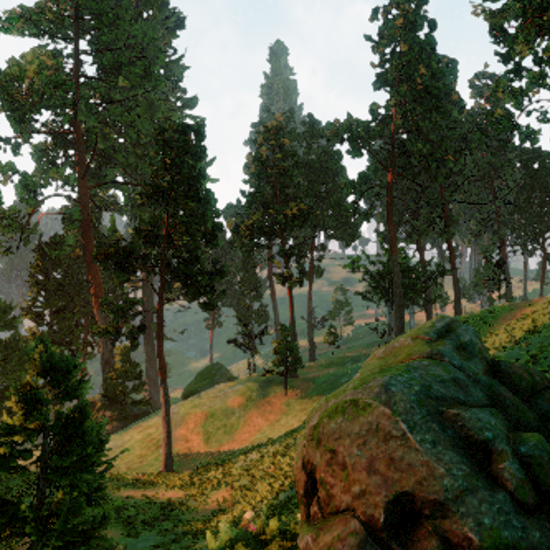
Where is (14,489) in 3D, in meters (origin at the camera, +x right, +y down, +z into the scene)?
(-12.73, 10.72, 29.38)

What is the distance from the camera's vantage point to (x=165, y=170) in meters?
38.1

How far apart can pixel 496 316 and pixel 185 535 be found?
23673 millimetres

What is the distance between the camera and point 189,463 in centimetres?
3862

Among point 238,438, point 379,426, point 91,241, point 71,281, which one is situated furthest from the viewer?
point 71,281

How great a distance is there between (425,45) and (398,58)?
4.03 m

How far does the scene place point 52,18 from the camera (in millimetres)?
61675

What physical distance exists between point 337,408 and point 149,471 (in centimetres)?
3478

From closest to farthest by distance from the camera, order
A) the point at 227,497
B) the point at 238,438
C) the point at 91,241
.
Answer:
the point at 227,497, the point at 238,438, the point at 91,241

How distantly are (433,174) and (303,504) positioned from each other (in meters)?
48.6

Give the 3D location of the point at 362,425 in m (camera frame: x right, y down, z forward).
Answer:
(1.01, 1.67, 5.87)

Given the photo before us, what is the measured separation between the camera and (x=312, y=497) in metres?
6.47

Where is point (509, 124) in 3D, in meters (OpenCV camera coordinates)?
(22.15, -14.20, 46.51)

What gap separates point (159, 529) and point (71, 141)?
47.0m

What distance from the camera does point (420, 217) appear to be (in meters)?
74.3

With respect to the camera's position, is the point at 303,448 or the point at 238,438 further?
the point at 238,438

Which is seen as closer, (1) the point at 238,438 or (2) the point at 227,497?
(2) the point at 227,497

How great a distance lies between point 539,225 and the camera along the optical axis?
62.9m

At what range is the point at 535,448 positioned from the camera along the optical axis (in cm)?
564

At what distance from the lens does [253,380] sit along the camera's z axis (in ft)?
160

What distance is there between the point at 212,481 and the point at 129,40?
5392cm

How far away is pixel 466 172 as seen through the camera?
205ft

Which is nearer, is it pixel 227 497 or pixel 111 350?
pixel 227 497
